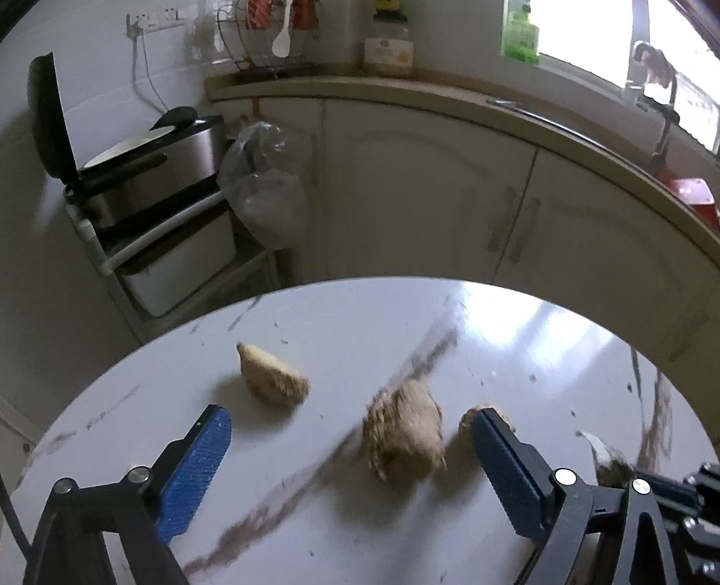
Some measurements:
Q: What is the Euclidean distance between pixel (201, 130) and pixel (458, 193)? I need it in metres. Leave out the unit.
A: 0.518
Q: Estimate depth: pixel (356, 524). I need it in metres. Leave out the unit.
A: 0.103
Q: Determine whether pixel (201, 130) or pixel (203, 563) is closer to the camera.
A: pixel (203, 563)
Q: Need depth of pixel (458, 193) from the camera. I need it in metres. Leave out the unit.
A: 0.526
Q: Which object has the greater depth, pixel (457, 115) or pixel (229, 525)?
A: pixel (457, 115)
